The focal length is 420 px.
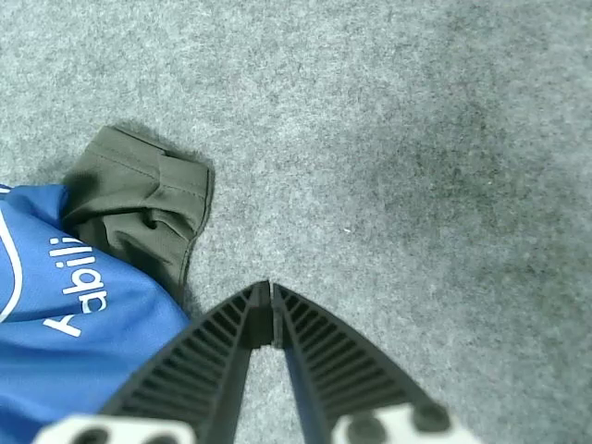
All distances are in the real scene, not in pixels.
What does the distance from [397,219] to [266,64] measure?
112mm

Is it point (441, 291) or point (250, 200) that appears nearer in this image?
point (441, 291)

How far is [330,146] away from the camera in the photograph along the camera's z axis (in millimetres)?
224

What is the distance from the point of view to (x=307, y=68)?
23.0cm

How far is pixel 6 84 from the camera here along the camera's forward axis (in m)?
0.267

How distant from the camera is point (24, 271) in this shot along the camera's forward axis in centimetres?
20.6

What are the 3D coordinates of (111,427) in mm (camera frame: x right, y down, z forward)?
(-31, 35, 71)

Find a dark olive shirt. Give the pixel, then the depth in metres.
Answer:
[143,198], 0.224 metres

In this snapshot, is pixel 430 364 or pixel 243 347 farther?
pixel 430 364

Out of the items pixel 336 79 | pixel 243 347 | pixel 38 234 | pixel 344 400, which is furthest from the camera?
pixel 336 79

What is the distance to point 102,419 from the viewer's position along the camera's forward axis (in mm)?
74

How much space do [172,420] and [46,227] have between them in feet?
0.546

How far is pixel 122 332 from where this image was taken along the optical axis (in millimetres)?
209

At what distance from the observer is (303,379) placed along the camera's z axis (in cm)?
8.9

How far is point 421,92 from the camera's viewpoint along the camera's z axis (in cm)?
21.7

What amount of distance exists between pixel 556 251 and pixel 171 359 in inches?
7.41

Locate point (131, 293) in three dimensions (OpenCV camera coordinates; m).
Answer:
(-0.084, 0.036, 0.215)

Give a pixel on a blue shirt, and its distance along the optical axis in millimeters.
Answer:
[75,343], 202 millimeters

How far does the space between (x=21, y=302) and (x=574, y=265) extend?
27.1 centimetres
